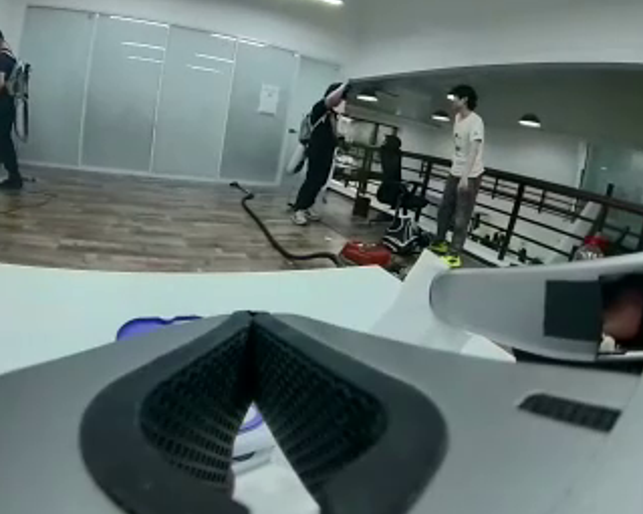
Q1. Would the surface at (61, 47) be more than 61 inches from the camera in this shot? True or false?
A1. true

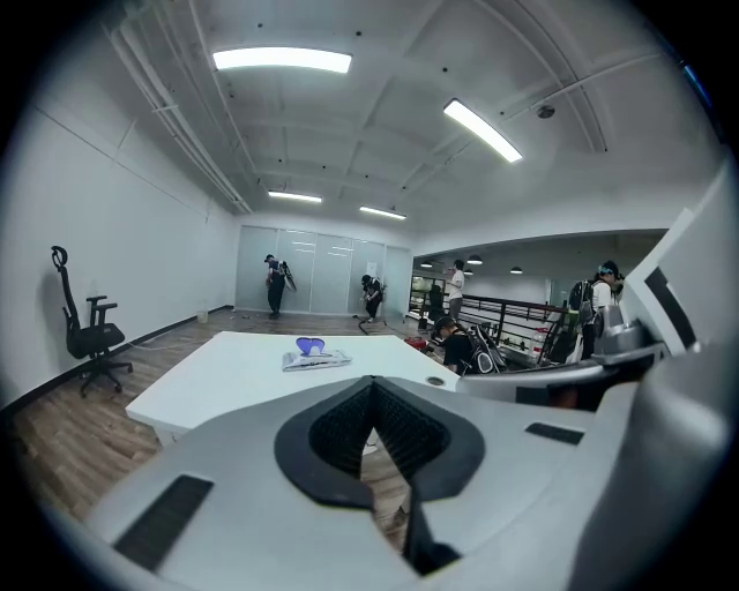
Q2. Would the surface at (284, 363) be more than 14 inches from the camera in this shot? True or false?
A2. true

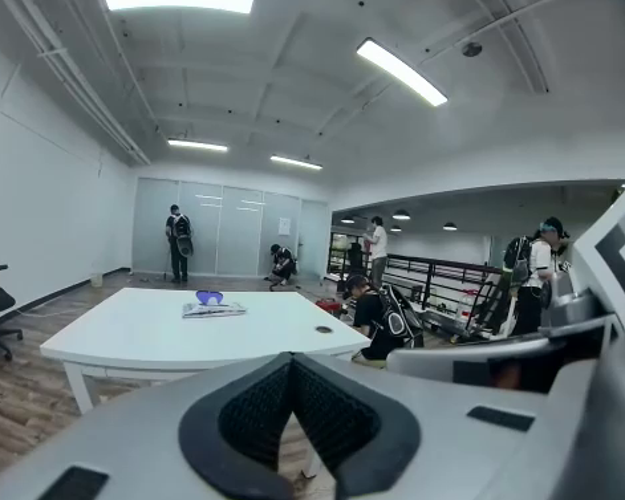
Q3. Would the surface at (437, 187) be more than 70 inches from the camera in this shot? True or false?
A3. true

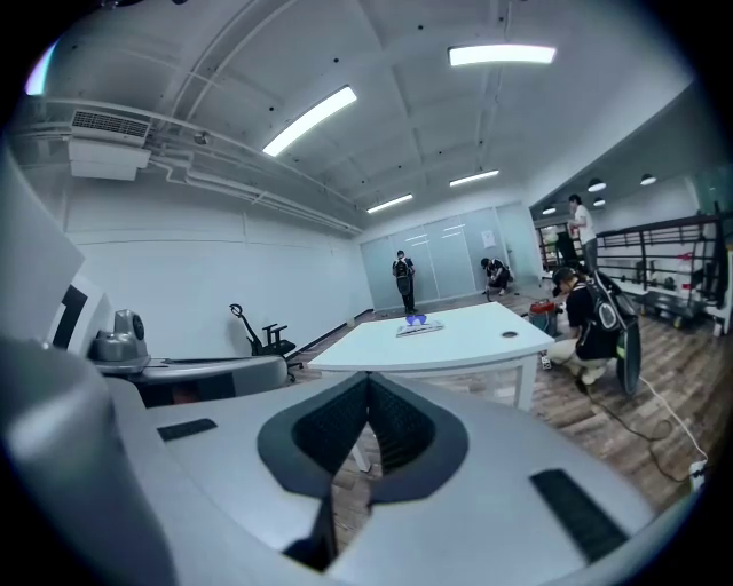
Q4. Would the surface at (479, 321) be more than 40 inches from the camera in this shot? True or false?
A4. false

